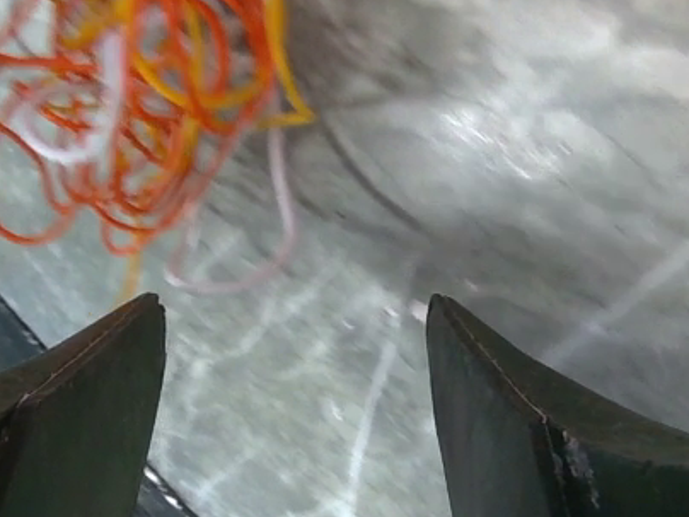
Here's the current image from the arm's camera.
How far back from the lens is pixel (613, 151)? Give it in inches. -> 5.2 in
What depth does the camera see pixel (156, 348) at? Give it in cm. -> 13.8 cm
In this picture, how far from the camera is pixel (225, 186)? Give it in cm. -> 20.5 cm
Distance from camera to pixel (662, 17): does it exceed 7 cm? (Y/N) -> Y
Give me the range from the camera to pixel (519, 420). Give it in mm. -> 83 mm
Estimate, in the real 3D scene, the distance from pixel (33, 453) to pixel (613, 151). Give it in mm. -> 113 mm
